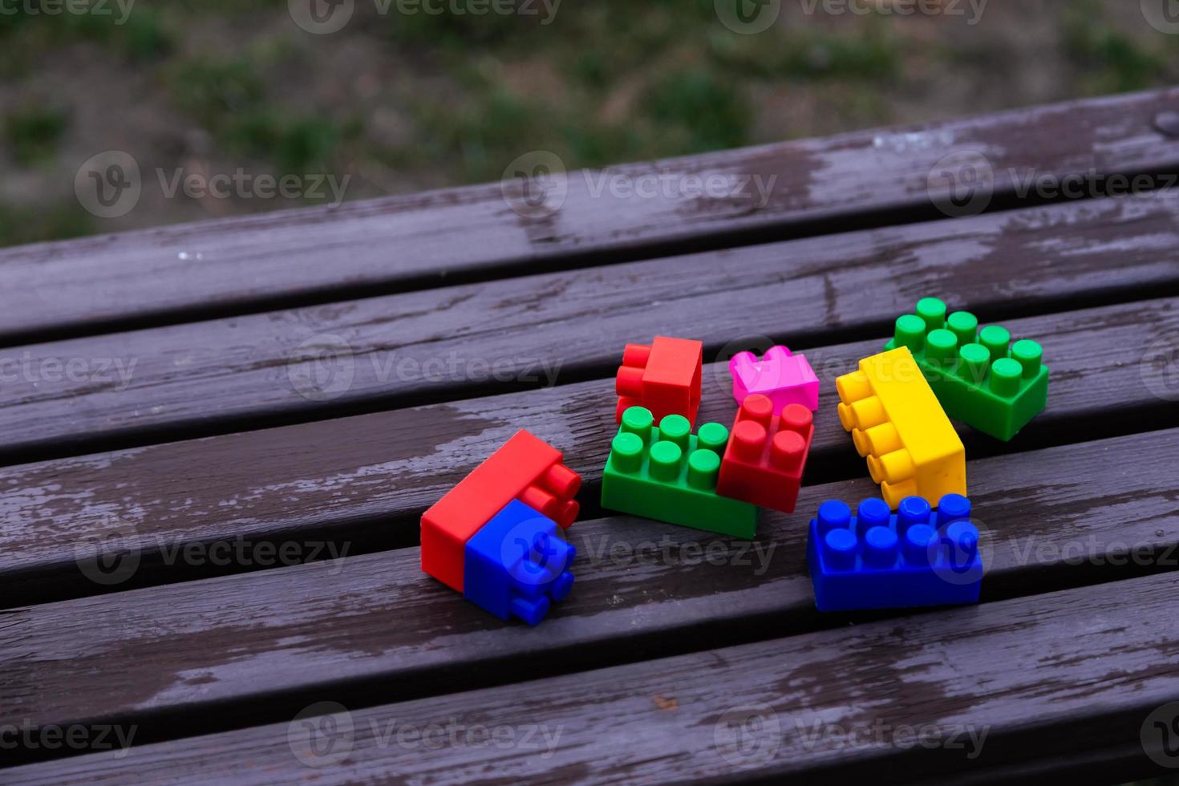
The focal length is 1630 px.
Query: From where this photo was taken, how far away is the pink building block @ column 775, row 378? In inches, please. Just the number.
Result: 25.1
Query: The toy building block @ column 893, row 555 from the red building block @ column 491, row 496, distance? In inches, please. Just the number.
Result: 5.7
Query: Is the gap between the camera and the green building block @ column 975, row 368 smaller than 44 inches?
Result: yes
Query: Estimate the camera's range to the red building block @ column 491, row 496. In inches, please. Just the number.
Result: 23.3
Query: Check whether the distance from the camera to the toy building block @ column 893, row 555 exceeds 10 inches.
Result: yes
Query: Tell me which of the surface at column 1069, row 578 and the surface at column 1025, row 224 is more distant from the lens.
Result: surface at column 1025, row 224
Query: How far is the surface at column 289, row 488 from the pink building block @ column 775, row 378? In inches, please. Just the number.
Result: 7.6
